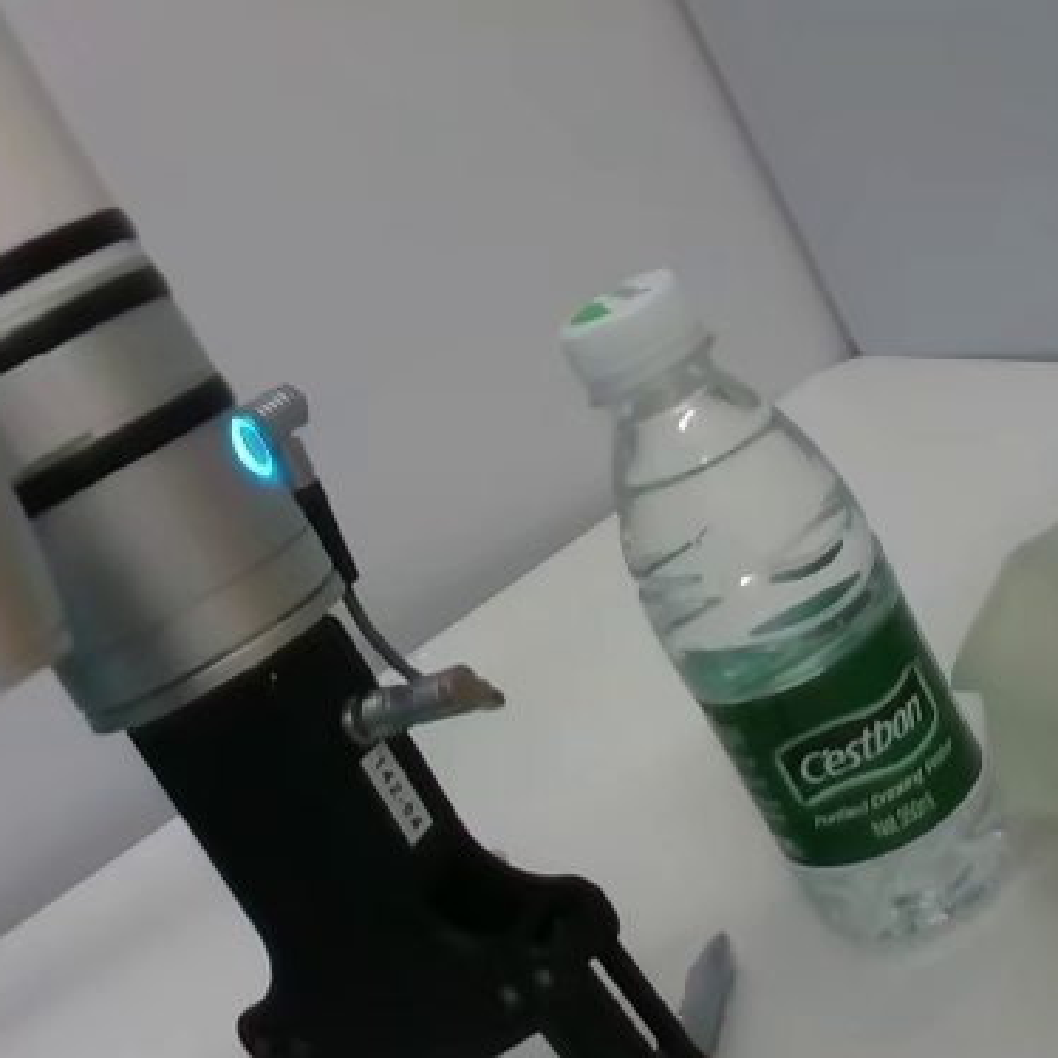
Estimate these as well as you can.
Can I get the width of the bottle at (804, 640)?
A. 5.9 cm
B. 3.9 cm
A.

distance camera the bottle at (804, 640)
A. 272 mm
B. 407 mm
B.

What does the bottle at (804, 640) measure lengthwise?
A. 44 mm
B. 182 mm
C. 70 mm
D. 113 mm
B.

